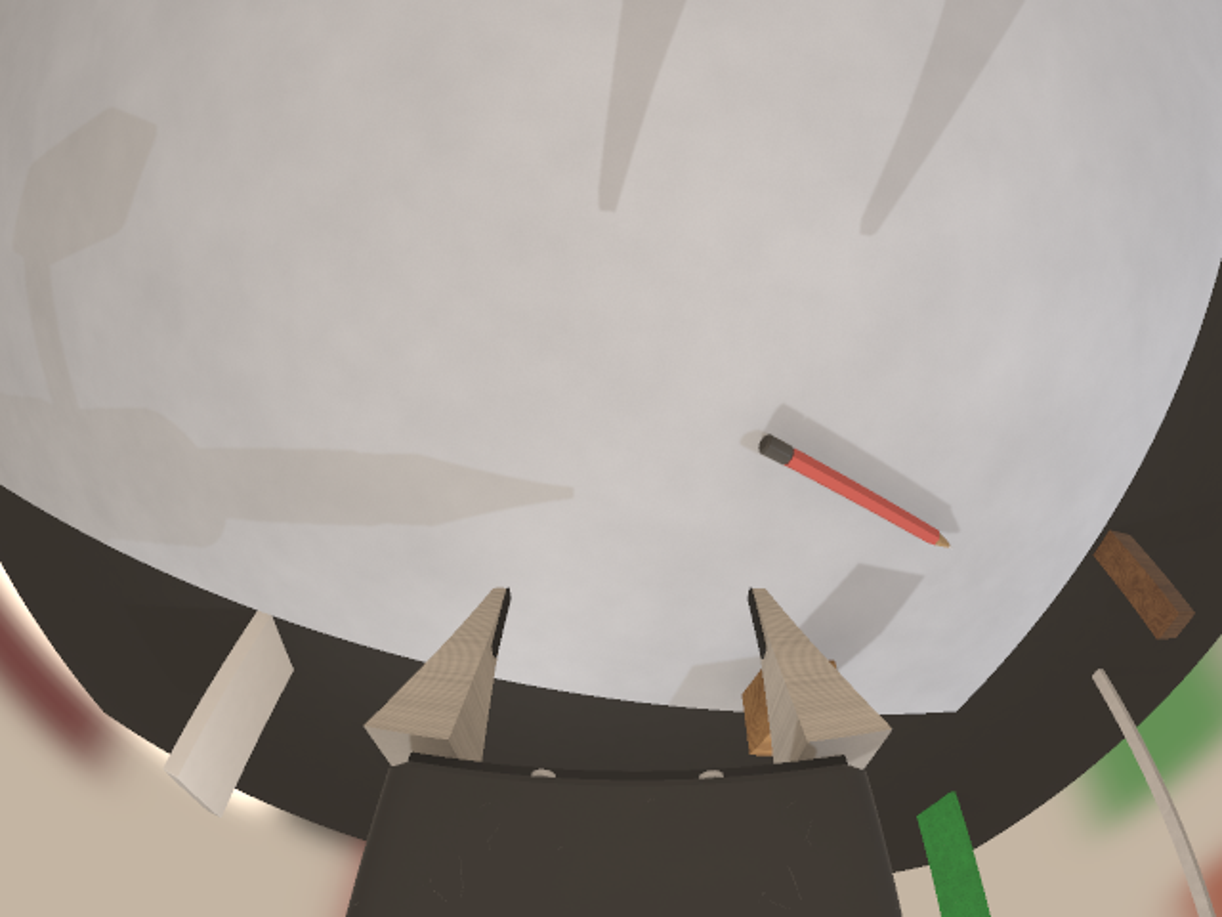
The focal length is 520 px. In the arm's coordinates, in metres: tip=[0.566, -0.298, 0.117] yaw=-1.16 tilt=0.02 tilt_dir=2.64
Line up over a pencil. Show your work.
Pencil: pixel (848, 488)
Going straight down, the gripper lands at: (632, 490)
Error right in the picture ≈ 0.086 m
Error up in the picture ≈ 0.006 m
Picture right, in the arm's axes = (cos(yaw), sin(yaw)) = (cos(-1.16), sin(-1.16)) = (0.399, -0.917)
Picture up, in the arm's axes = (-sin(yaw), cos(yaw)) = (0.917, 0.399)
Move = error right · picture right + error up · picture up = 0.086 · (0.399, -0.917) + 0.006 · (0.917, 0.399) = (0.040, -0.076) m
Goal = tip + move = (0.566, -0.298) + (0.040, -0.076) = (0.606, -0.374) m
Length of the move = √(0.040² + (-0.076)²) = 0.086 m
Lined up before moving (within 0.02 m)? 0.086 ≥ 0.02, so no
